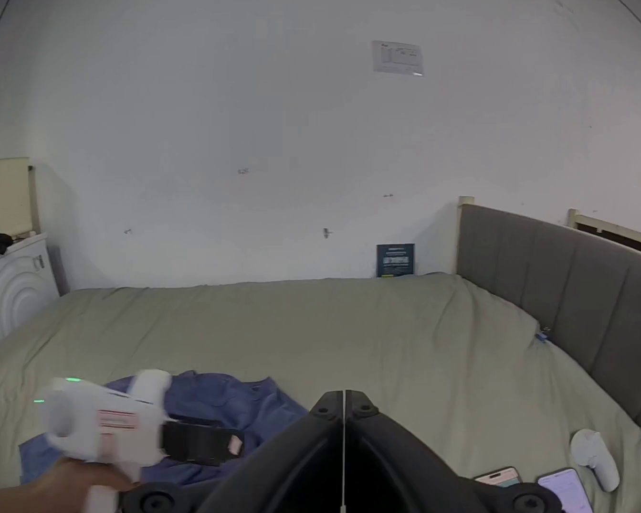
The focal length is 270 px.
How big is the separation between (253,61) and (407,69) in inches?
26.40

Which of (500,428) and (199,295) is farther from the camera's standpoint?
(199,295)

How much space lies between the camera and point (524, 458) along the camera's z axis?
0.833ft

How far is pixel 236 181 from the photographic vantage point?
1.110 metres

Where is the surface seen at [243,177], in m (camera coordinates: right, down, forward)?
(-0.331, -0.336, 1.106)

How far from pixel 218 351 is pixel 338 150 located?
0.884m

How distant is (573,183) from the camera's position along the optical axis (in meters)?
1.064

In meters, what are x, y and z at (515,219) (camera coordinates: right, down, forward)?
(0.589, -0.127, 0.682)

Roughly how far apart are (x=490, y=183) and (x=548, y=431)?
113.9 centimetres

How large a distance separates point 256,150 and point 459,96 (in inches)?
37.26

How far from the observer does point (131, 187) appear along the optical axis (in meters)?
1.096

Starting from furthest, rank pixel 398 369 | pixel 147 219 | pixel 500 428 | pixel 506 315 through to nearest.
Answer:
pixel 147 219 → pixel 506 315 → pixel 398 369 → pixel 500 428

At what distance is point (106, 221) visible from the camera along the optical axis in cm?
113.4

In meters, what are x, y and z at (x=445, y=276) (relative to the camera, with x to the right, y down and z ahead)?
(0.514, 0.078, 1.035)

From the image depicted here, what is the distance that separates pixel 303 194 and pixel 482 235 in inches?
28.81

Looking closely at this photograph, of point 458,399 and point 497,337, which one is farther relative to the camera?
point 497,337

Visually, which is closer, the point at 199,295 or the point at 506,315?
the point at 506,315

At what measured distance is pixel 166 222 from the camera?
1.143 meters

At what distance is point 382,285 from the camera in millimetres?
1014

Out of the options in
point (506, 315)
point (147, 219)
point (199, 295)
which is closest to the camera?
point (506, 315)

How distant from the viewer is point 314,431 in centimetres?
7.3

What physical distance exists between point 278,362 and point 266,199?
2.423ft

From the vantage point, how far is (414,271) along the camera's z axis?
121.4 cm
